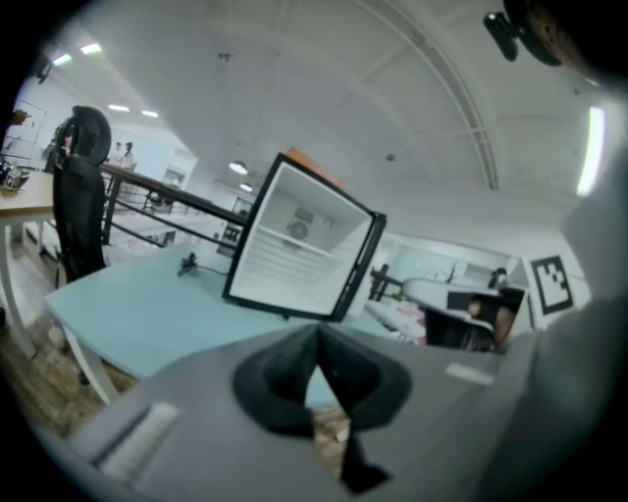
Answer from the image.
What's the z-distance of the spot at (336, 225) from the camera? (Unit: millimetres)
Close to 687 mm.
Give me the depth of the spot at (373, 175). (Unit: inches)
It's roughly 131.9 in from the lens.
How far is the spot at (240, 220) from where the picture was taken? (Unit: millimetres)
Approximately 898 mm.
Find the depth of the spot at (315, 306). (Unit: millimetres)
About 539 mm.
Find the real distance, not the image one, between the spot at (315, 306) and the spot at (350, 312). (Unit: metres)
They're about 0.139 m apart.
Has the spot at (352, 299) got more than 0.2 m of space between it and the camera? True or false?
true
